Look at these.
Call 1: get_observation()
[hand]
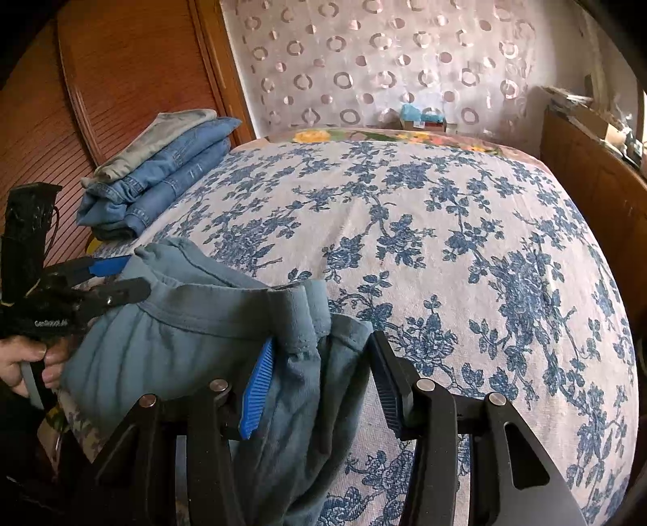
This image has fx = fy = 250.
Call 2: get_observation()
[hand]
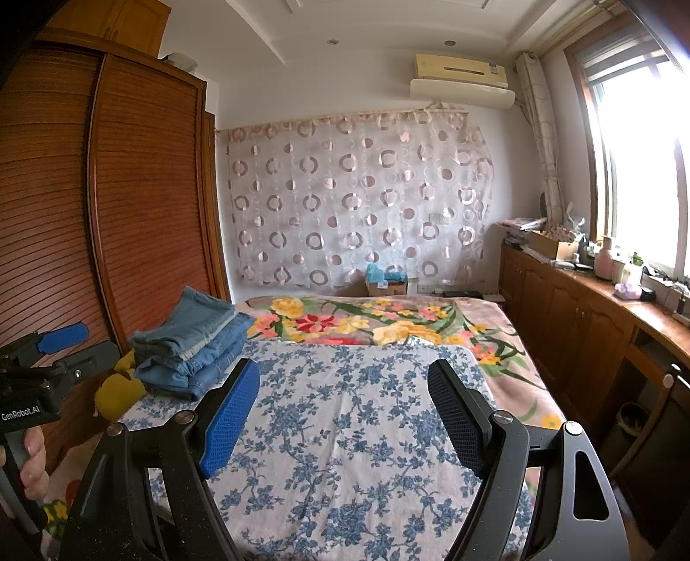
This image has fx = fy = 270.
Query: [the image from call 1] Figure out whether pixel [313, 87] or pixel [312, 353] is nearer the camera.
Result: Pixel [312, 353].
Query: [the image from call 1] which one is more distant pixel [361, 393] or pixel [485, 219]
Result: Pixel [485, 219].
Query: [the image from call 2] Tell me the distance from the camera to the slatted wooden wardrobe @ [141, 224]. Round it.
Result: 0.86 m.
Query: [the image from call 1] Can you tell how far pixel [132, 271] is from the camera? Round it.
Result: 0.18 m.
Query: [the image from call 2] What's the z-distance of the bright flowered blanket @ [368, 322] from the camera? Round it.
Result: 1.31 m.
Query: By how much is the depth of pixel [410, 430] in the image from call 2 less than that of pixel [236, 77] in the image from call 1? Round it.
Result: 1.16 m.
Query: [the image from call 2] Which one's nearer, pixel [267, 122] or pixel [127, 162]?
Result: Pixel [127, 162].
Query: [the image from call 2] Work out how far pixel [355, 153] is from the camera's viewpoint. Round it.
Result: 2.00 m.
